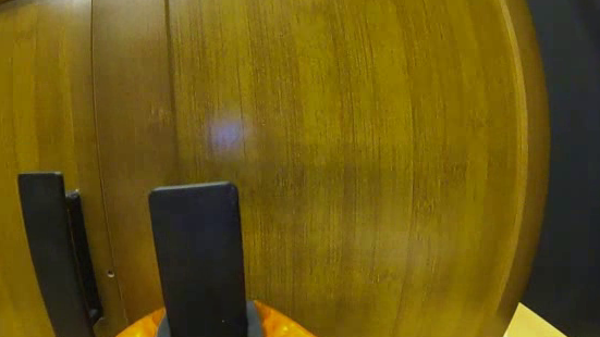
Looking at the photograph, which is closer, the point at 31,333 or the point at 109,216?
the point at 109,216

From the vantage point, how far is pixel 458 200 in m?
0.203

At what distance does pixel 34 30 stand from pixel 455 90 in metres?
0.276

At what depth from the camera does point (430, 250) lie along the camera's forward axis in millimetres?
203

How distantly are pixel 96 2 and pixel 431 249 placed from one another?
246 mm

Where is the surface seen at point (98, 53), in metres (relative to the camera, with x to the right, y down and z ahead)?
(-0.094, -0.064, 0.138)

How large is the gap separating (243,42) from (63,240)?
16.4 cm

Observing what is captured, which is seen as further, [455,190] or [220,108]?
[455,190]

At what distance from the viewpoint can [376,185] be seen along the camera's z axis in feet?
0.611

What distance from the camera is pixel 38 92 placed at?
17.3cm

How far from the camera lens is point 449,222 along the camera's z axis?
0.203 m

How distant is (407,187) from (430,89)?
0.064 m

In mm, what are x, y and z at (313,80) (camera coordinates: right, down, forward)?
(8, -50, 173)

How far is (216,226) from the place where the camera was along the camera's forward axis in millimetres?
119

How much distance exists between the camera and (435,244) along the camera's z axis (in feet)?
0.666

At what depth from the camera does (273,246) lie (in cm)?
17.8

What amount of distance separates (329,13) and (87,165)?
177 mm

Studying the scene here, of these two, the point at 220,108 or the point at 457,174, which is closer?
the point at 220,108

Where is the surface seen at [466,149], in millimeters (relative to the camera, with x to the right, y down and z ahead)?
(106, -12, 202)

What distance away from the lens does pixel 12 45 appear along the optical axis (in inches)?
6.45

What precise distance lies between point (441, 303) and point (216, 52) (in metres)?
0.227
